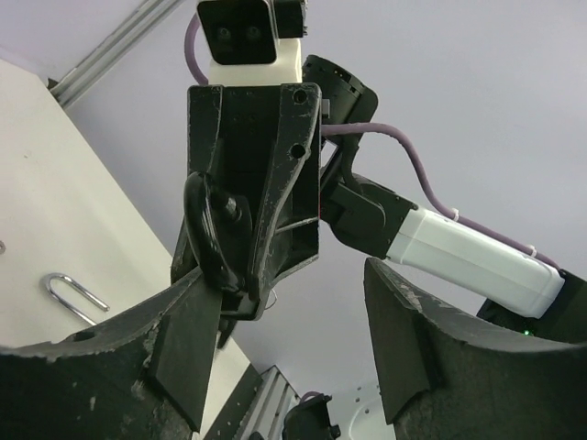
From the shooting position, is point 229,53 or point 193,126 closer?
point 193,126

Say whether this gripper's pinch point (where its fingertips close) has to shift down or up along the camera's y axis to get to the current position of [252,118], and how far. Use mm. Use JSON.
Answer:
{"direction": "up", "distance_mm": 79}

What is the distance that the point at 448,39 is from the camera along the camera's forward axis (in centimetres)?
67.1

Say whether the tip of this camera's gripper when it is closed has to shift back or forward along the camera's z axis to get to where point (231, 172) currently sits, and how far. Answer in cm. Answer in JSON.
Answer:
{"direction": "forward", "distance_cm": 6.7}

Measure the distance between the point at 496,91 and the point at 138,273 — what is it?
708mm

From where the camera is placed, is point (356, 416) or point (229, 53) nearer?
point (229, 53)

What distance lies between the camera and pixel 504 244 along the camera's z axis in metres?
0.371

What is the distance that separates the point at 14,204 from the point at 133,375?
1.568ft

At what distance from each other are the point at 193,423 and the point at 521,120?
75.6 cm

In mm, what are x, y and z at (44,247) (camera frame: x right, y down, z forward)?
(-304, 33, 423)

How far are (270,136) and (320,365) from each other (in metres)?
0.616

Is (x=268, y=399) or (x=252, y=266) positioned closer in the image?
(x=252, y=266)

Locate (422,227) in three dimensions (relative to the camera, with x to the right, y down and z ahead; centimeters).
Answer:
(11.0, 0.8, 31.8)

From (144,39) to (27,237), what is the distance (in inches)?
20.39

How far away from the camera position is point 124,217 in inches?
24.50

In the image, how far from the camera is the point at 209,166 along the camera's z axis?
188mm

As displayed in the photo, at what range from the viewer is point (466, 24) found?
2.188ft

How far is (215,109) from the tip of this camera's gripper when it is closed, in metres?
0.105

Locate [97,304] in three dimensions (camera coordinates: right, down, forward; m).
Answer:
(-0.244, 0.104, 0.430)

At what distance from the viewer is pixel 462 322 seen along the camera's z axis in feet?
0.268

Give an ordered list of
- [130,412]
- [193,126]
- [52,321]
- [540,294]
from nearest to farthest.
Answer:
[130,412]
[193,126]
[540,294]
[52,321]

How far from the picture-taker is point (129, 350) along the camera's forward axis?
2.57 inches

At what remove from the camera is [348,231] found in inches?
12.34

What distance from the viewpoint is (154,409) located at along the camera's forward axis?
0.076 metres

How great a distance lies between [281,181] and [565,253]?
70.6cm

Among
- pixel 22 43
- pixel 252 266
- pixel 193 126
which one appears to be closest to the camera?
pixel 252 266

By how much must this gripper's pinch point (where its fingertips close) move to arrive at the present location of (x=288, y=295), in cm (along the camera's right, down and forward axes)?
(-1.9, 13.4, 56.8)
